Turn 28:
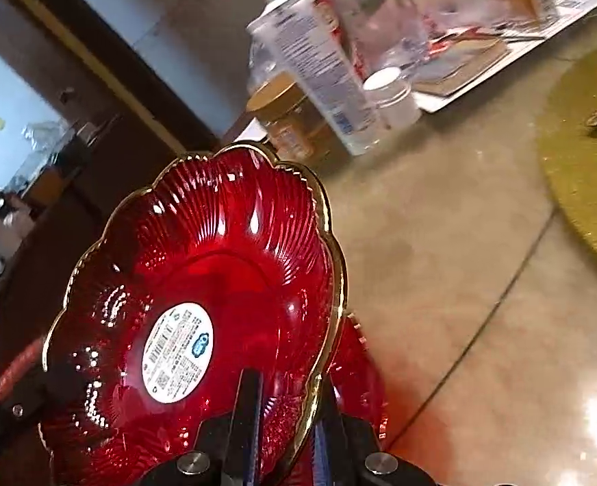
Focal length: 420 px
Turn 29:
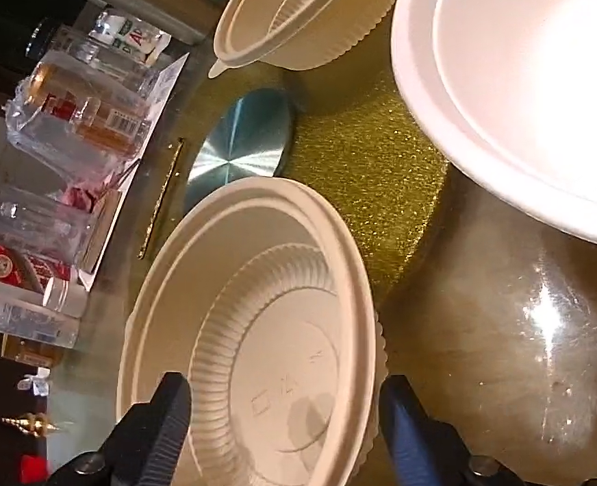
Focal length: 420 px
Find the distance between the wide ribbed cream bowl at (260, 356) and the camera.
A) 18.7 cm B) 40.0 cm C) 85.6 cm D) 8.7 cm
A) 18.7 cm
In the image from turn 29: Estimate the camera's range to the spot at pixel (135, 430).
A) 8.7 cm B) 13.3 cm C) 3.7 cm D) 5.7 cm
A) 8.7 cm
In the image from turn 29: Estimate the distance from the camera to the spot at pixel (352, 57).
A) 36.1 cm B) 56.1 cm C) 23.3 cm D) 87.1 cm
C) 23.3 cm
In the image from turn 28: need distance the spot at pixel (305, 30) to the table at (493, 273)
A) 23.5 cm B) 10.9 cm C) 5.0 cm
A) 23.5 cm
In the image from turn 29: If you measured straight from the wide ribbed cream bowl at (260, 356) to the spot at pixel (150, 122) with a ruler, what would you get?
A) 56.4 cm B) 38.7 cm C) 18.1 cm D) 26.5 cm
B) 38.7 cm
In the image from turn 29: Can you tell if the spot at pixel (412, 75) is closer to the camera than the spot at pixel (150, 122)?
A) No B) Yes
B) Yes
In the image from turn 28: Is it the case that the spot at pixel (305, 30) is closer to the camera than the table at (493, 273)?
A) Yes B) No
B) No
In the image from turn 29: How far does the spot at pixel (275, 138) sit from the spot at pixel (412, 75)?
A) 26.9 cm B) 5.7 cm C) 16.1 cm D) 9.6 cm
C) 16.1 cm
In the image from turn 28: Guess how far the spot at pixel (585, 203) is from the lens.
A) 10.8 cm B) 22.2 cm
B) 22.2 cm
